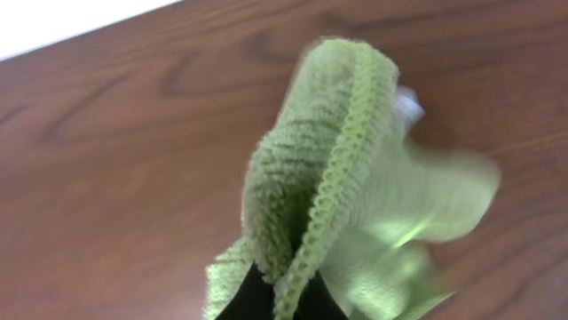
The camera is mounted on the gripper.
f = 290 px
### In this picture, how far from the camera is the spot at x=429, y=211?
Options: 41 cm | 23 cm
23 cm

### Which is closest to the camera between the spot at x=188, y=191 and the spot at x=370, y=216?
Options: the spot at x=370, y=216 | the spot at x=188, y=191
the spot at x=370, y=216

### How far is the spot at x=97, y=99 to the spot at x=486, y=207?
Options: 38 cm | 78 cm
38 cm

### I want to know how far the spot at x=429, y=211 is from the spot at x=332, y=34.
Options: 12 cm | 18 cm
18 cm

### Which of the spot at x=332, y=34 and the spot at x=486, y=207 is the camera farther from?
Options: the spot at x=332, y=34 | the spot at x=486, y=207
the spot at x=332, y=34

### What's the depth to the spot at x=97, y=99?
Options: 30 cm | 60 cm
30 cm

### the camera and the spot at x=387, y=181 less than 50 cm apart?
Options: No | Yes
Yes

